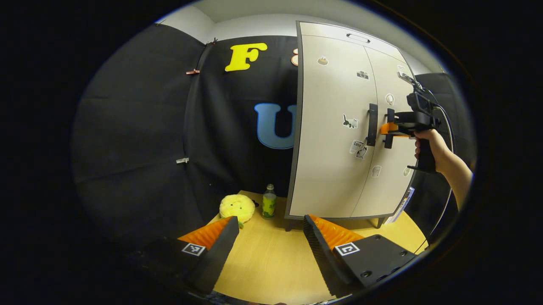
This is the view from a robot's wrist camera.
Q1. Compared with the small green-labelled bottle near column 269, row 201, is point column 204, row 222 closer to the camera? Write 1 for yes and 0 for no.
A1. 0

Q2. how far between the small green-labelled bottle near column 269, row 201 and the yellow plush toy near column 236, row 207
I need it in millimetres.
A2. 154 millimetres

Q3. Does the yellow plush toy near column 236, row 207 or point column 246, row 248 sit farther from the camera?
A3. the yellow plush toy near column 236, row 207

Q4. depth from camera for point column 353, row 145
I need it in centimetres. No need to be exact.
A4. 37 centimetres

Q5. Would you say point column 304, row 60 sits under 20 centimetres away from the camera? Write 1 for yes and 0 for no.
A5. 0

